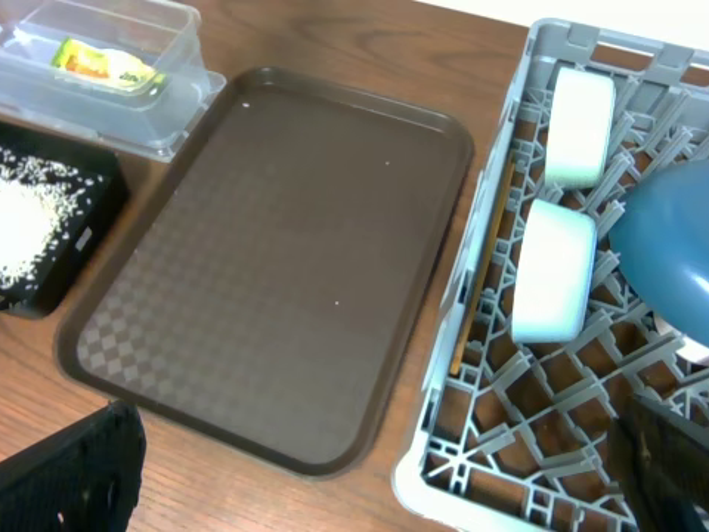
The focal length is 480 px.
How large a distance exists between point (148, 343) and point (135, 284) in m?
0.064

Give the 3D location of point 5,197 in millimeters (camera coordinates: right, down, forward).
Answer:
(-369, -73, 514)

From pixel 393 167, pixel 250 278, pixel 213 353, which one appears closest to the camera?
pixel 213 353

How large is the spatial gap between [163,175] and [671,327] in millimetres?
502

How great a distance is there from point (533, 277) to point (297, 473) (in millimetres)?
237

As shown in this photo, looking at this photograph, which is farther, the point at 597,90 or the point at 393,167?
the point at 393,167

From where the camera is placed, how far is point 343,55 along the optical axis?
60.8 centimetres

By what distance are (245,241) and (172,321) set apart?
10.3cm

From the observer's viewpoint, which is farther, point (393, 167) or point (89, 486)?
point (393, 167)

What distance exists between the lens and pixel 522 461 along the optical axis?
1.266 ft

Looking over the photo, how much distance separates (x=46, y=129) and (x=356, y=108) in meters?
0.358

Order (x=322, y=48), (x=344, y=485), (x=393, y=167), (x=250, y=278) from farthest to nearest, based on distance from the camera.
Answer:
(x=322, y=48)
(x=393, y=167)
(x=250, y=278)
(x=344, y=485)

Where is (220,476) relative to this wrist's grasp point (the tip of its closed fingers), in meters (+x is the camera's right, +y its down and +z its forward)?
(-0.110, 0.135, 0.292)

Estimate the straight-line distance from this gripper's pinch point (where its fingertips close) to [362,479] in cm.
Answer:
31.9

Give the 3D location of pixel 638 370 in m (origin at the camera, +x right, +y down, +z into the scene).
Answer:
(0.246, 0.090, 0.405)

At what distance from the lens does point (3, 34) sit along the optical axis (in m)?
0.613

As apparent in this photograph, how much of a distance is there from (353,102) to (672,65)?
1.121 feet

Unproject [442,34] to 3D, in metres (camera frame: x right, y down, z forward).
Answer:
(0.116, -0.304, 0.623)

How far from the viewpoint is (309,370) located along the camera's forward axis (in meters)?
0.424

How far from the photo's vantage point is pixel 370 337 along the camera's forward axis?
43.6cm

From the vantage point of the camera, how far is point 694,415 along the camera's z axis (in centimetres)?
39.5

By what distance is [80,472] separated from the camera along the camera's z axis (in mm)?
76

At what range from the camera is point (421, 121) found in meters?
0.550

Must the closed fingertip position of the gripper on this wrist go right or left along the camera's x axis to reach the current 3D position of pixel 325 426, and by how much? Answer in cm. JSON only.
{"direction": "left", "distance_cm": 2.7}

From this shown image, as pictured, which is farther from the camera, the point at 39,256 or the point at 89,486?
the point at 39,256

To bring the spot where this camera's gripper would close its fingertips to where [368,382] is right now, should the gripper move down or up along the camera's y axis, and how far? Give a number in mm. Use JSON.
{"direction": "down", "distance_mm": 67}

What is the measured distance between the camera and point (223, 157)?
21.08 inches
